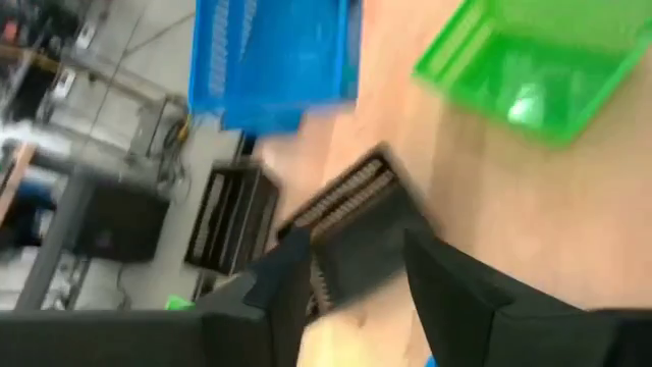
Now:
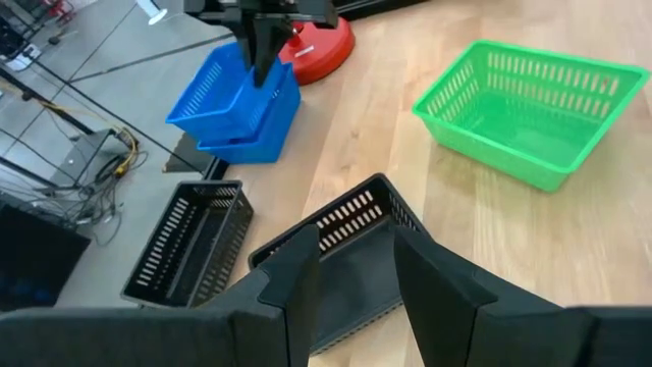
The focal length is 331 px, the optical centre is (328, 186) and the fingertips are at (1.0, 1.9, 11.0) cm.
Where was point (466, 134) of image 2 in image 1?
[471, 94]
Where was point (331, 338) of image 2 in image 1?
[349, 297]
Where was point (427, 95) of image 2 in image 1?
[428, 53]
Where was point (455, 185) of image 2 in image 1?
[465, 145]
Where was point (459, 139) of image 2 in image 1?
[463, 100]
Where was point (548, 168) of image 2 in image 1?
[551, 130]
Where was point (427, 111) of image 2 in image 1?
[428, 73]
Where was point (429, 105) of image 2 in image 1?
[431, 65]
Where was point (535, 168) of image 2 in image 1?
[539, 130]
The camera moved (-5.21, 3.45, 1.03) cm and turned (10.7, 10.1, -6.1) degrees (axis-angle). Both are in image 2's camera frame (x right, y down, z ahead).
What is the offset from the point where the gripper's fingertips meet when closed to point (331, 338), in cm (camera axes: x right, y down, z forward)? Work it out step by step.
Same point in image 1: (349, 297)
Lens distortion: small
Without the rotation = (349, 297) rotated by (-10.7, -10.1, 6.1) degrees = (273, 371)
Parallax in x = 273 - 331 = -58 px
Pixels from centre = 273 - 328 = -55 px
Depth = (focal length * move right - pixels from centre * move ahead) / parallax = (331 * (-5.21) - (-55) * 1.03) / (-58) = (-1724.51 - (-56.65)) / (-58) = -1667.86 / (-58) = 28.8 cm
Right of the camera = (x - centre x) * depth / focal length = (331 - 328) * 28.8 / 331 = 0.3 cm
Down from the camera = (y - centre y) * depth / focal length = (338 - 186) * 28.8 / 331 = 13.2 cm
Offset = (right, down, depth) - fingertips = (0.3, 13.2, 28.8) - (1.0, 1.9, 11.0) = (-0.7, 11.3, 17.8) cm
Would closing now pinch that exact spot? no
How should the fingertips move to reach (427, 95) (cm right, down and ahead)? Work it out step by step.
Same point in image 1: (428, 53)
Lens distortion: small
Without the rotation = (428, 53) rotated by (-10.7, -10.1, 6.1) degrees = (373, 131)
Parallax in x = 373 - 427 = -54 px
Pixels from centre = 373 - 328 = 45 px
Depth = (focal length * move right - pixels from centre * move ahead) / parallax = (331 * (-5.21) - 45 * 1.03) / (-54) = (-1724.51 - 46.35) / (-54) = -1770.86 / (-54) = 32.8 cm
Right of the camera = (x - centre x) * depth / focal length = (427 - 328) * 32.8 / 331 = 9.8 cm
Down from the camera = (y - centre y) * depth / focal length = (95 - 186) * 32.8 / 331 = -9.0 cm
Offset = (right, down, depth) - fingertips = (9.8, -9.0, 32.8) - (1.0, 1.9, 11.0) = (8.8, -10.9, 21.8) cm
Would closing now pinch that exact spot? no
